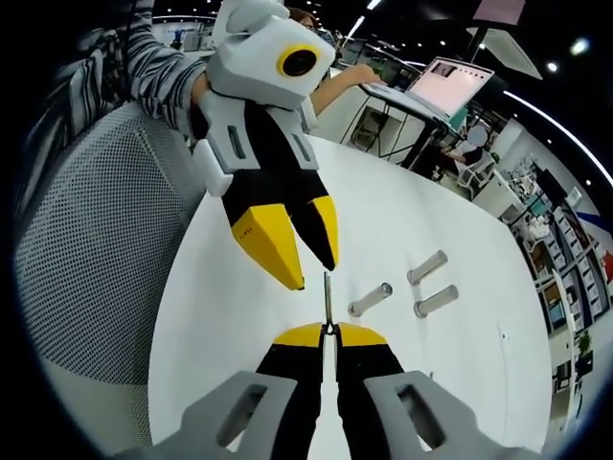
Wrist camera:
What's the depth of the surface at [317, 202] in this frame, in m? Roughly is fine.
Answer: That's 0.13 m.
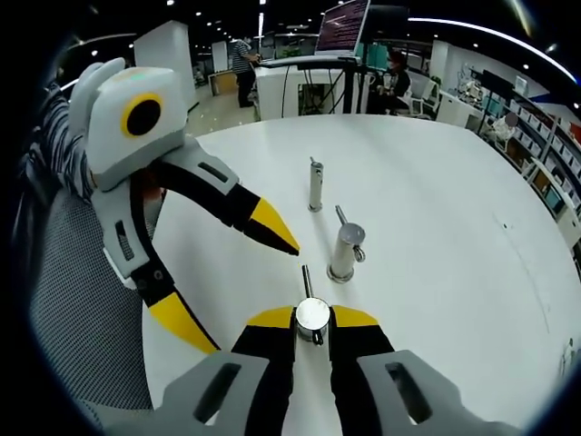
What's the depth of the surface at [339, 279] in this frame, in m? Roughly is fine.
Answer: That's 0.18 m.
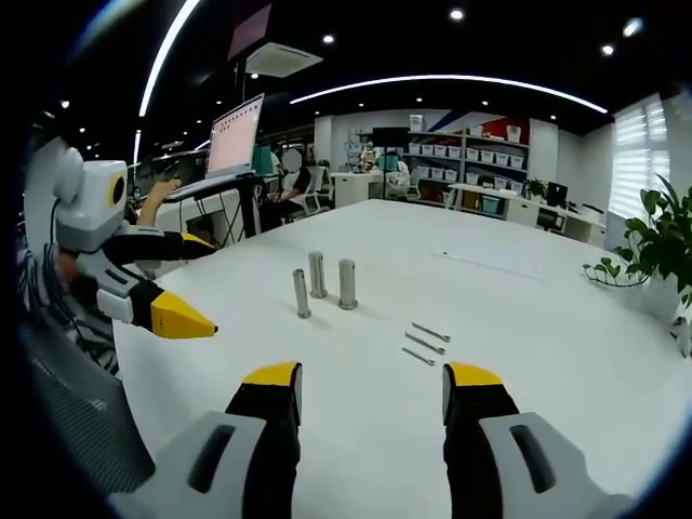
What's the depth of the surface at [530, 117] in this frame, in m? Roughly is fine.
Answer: That's 3.15 m.
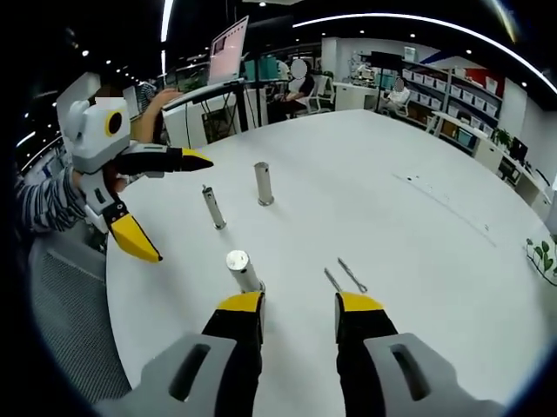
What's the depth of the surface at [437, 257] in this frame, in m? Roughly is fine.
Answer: That's 0.19 m.
